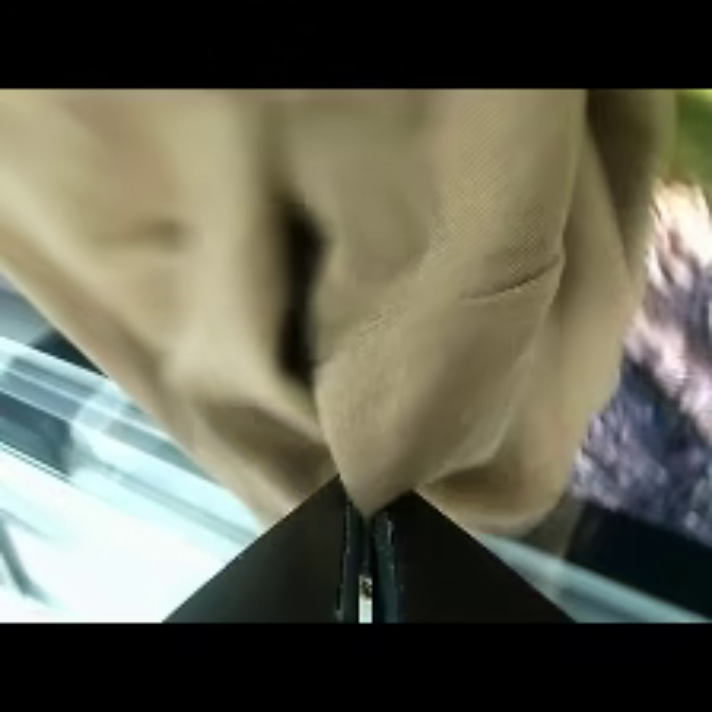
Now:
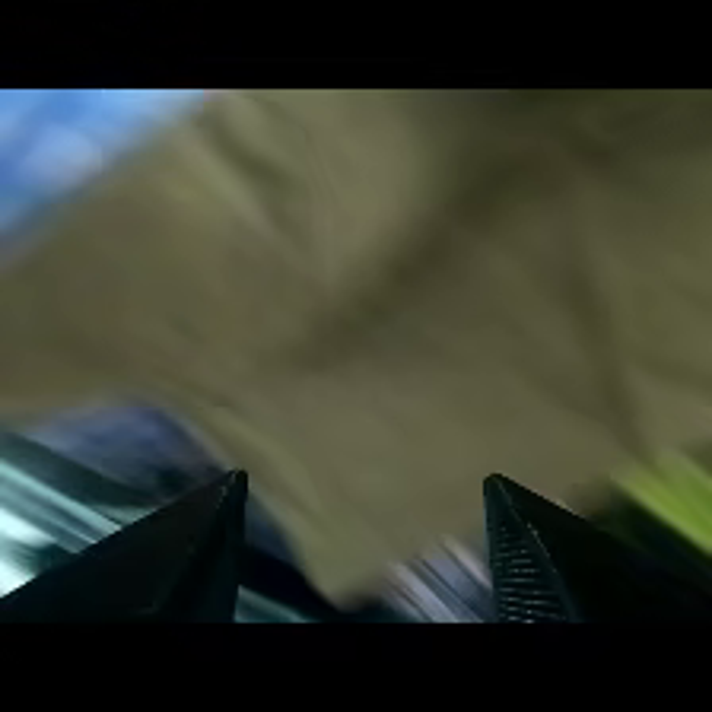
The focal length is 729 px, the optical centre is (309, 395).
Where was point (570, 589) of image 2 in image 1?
on the gripper
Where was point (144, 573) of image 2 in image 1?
on the gripper
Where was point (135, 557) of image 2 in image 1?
on the gripper
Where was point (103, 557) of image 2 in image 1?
on the gripper
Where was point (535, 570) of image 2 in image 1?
on the gripper
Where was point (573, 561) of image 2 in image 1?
on the gripper
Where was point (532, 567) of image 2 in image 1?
on the gripper
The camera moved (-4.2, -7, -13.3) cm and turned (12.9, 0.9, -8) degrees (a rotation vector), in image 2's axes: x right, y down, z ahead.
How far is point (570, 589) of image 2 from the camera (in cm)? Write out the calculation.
Match in image 1: it moves with the camera, so can't triangulate
Depth ≈ 13.3 cm
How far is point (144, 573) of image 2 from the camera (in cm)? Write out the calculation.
Match in image 1: it moves with the camera, so can't triangulate
Depth ≈ 12.4 cm
